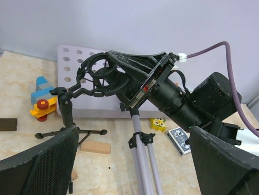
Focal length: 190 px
how far do I still have to push forward to be even with the small black mic tripod @ (66, 113)
Approx. 5.2 inches.
How far left or right of the fingertips is the small black mic tripod @ (66, 113)?
4.9 inches to the left.
